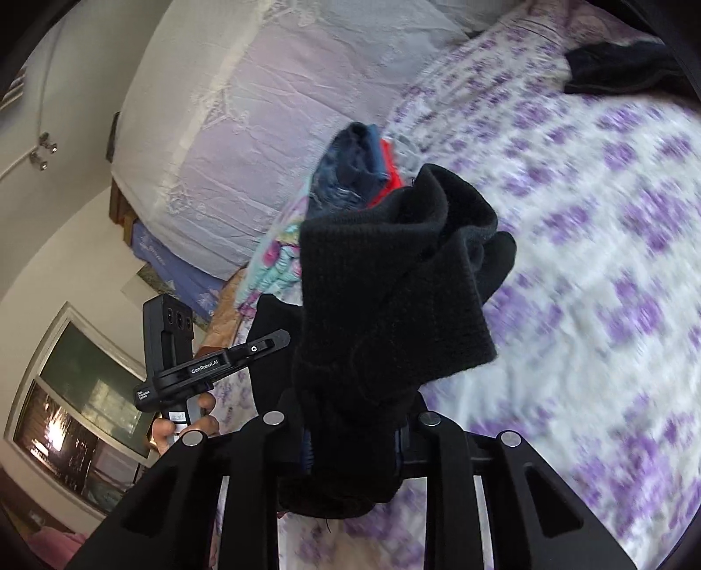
The spot at column 423, row 317 vs the spot at column 298, row 145, which is nearer the lens?
=> The spot at column 423, row 317
The spot at column 227, row 118 vs the spot at column 182, row 165, which is nearer the lens?
=> The spot at column 227, row 118
The spot at column 306, row 73 vs the spot at column 270, row 471, which is nearer the lens?
=> The spot at column 270, row 471
What's the depth of the spot at column 331, row 94 in this frame in cm?
=> 63 cm
I need the actual distance from the spot at column 182, row 165 to the spot at column 331, row 94, not the on-screen one. (in cm)
=> 64 cm
what is distance between the spot at column 298, row 145 and the spot at column 423, row 317
(in cm)
=> 89 cm
